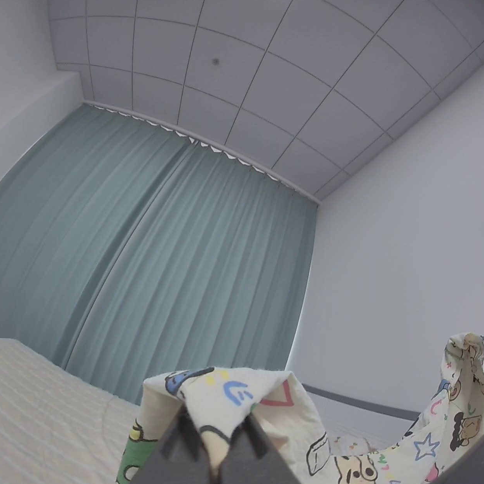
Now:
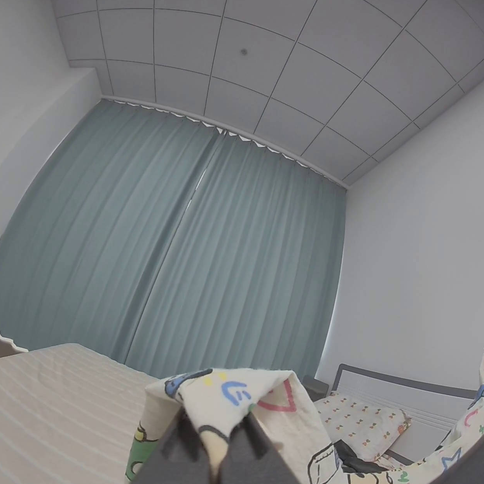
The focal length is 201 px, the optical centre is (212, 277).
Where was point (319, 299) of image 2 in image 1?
[281, 315]
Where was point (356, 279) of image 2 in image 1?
[322, 294]
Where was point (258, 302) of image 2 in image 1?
[212, 314]
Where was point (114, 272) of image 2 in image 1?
[65, 272]
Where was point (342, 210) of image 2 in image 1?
[312, 225]
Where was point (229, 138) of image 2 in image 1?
[199, 148]
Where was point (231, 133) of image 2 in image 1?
[203, 144]
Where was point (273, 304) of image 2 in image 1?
[229, 317]
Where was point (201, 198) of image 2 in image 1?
[162, 204]
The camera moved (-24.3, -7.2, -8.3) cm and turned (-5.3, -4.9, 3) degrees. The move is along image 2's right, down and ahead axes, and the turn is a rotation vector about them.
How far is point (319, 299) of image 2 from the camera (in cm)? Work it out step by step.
In image 1: (281, 315)
Lens distortion: too large to triangulate
Estimated depth ≈ 181.0 cm
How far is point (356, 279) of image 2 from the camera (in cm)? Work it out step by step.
In image 1: (322, 294)
Lens distortion: too large to triangulate
Estimated depth ≈ 162.0 cm
